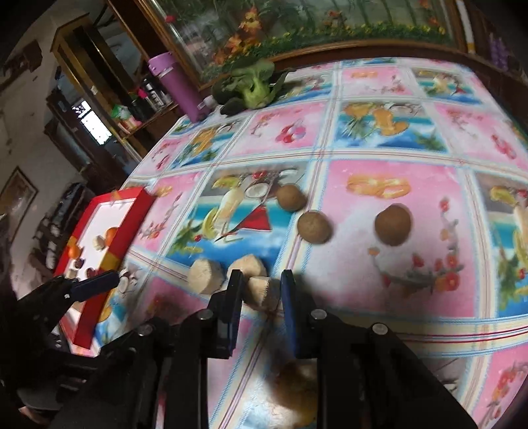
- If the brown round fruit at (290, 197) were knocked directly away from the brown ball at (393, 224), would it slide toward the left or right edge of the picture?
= left
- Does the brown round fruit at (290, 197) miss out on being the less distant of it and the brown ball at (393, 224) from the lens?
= yes
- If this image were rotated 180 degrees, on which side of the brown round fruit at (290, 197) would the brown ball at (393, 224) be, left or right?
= left
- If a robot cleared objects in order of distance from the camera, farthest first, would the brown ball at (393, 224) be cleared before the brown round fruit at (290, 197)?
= no
